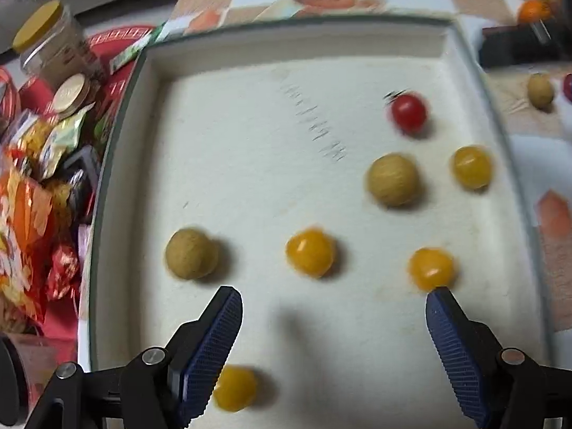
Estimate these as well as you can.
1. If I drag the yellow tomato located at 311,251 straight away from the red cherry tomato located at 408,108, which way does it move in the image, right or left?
Left.
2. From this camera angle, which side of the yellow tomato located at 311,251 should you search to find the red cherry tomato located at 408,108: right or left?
Right.
